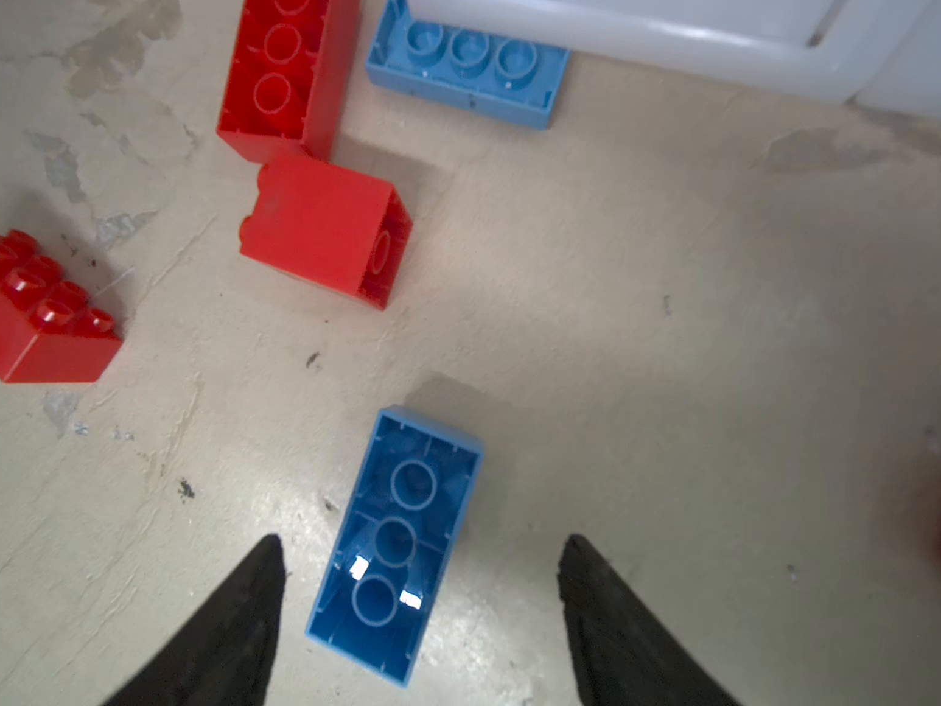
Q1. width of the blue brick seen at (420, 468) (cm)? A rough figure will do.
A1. Approximately 3 cm

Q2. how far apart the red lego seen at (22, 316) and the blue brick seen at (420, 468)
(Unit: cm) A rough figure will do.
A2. Approximately 13 cm

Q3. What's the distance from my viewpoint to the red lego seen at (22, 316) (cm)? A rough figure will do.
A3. Approximately 13 cm

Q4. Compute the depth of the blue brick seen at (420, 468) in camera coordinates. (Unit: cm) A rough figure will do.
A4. Approximately 12 cm

